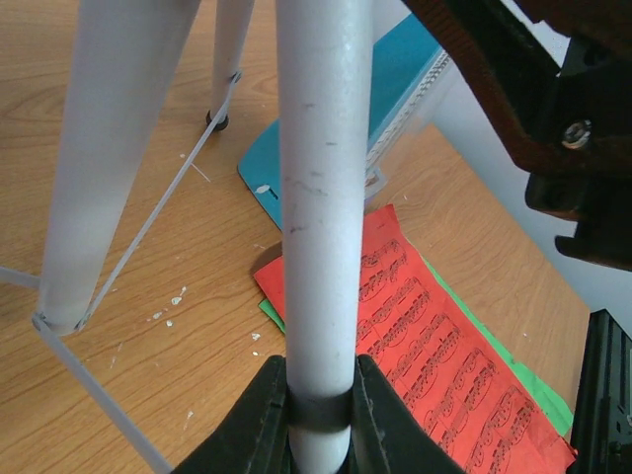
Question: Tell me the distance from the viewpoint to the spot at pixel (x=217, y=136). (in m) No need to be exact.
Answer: 0.36 meters.

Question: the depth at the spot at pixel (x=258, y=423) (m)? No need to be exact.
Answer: 0.06 meters.

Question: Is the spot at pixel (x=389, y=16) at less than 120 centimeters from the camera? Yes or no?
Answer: Yes.

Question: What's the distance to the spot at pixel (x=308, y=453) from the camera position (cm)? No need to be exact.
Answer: 7 centimeters.

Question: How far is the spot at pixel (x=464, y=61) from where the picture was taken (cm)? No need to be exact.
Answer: 9 centimeters.

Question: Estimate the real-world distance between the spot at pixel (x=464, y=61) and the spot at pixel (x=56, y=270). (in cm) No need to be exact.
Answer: 14 centimeters.

